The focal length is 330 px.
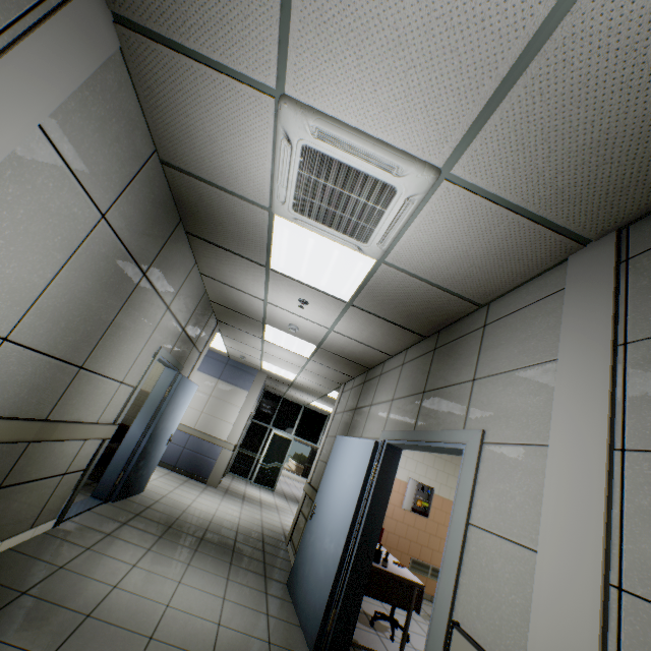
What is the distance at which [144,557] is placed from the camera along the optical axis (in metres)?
3.64

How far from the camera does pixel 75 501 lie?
435 cm

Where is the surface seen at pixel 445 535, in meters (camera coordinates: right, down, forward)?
(2.48, 4.35, 6.75)

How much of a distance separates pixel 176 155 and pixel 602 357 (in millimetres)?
3033

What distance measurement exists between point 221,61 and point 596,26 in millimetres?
1656

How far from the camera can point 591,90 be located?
129cm

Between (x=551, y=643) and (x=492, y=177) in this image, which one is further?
(x=492, y=177)

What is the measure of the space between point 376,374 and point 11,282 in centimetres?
436

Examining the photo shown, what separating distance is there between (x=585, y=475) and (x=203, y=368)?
937 centimetres

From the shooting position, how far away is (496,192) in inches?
72.2

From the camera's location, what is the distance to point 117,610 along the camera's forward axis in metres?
2.64

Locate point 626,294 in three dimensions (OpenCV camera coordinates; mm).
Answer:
(1473, -152, 1595)

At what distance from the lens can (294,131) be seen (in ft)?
6.19

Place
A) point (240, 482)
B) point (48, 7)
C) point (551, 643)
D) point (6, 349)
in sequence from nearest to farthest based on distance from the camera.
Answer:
point (551, 643) < point (48, 7) < point (6, 349) < point (240, 482)

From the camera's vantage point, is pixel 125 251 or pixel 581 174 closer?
pixel 581 174

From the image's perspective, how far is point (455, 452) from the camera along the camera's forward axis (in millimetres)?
2570

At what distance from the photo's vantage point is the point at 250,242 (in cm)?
329

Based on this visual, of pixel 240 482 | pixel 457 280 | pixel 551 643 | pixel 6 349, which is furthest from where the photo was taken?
pixel 240 482

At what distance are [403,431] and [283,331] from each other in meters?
2.83

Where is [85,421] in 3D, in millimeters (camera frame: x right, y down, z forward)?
(-2413, 968, 3279)

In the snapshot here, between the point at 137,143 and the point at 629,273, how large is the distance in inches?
124

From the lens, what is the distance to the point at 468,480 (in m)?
2.08

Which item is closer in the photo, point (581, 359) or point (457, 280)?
point (581, 359)
